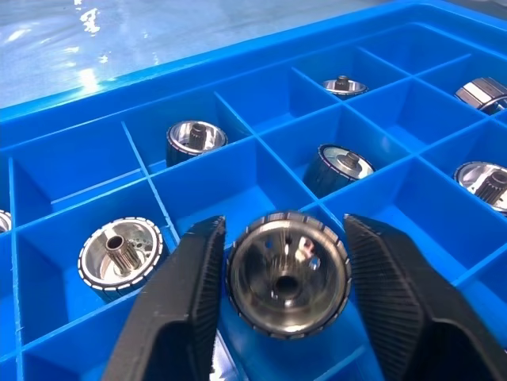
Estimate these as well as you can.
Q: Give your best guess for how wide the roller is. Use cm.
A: 3.6
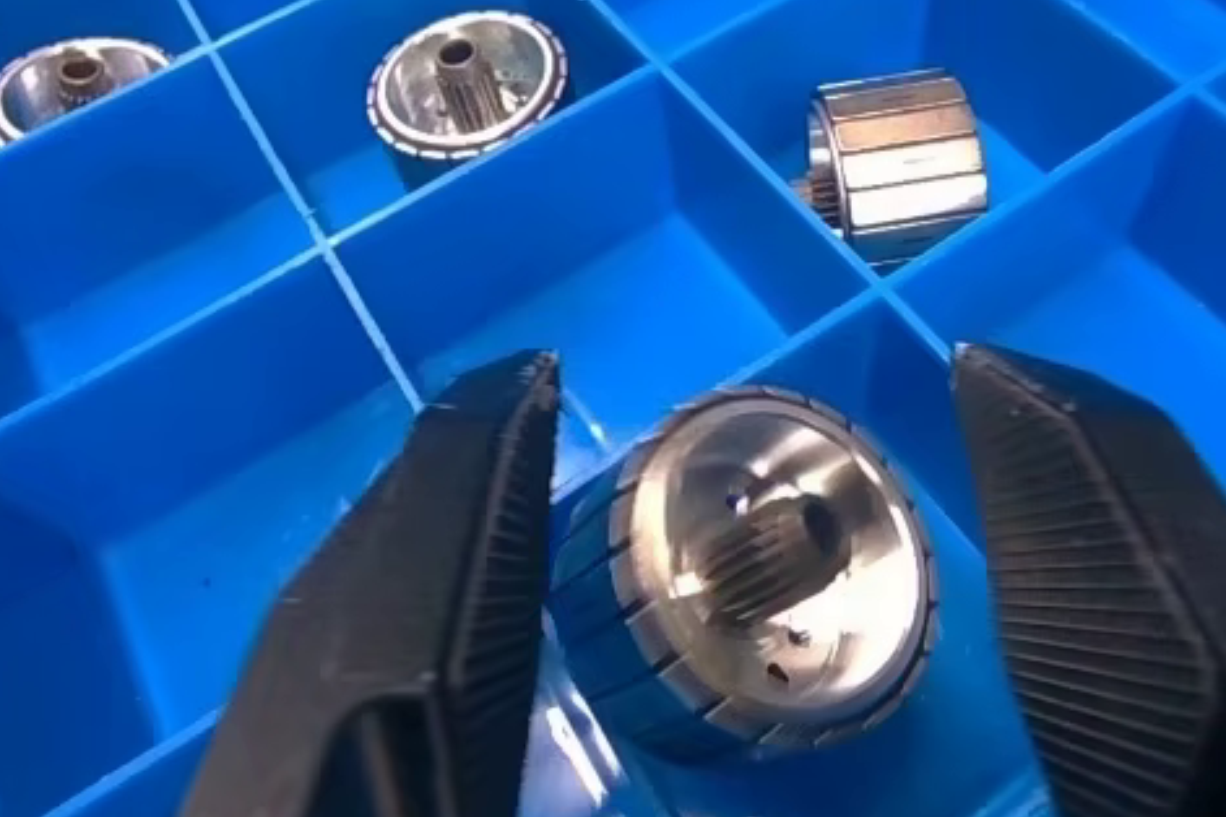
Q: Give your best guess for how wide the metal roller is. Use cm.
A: 4.4
